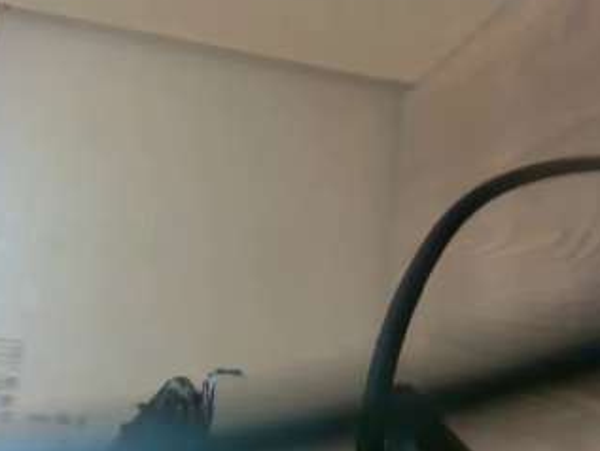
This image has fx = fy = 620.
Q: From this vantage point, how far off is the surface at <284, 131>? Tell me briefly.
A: In camera coordinates, the surface at <284, 131> has a depth of 97.6 centimeters.
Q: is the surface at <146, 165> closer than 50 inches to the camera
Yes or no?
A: yes
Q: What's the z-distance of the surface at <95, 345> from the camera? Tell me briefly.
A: Looking through the camera, the surface at <95, 345> is about 89.8 centimeters away.
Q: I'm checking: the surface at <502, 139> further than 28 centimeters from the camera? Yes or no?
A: yes
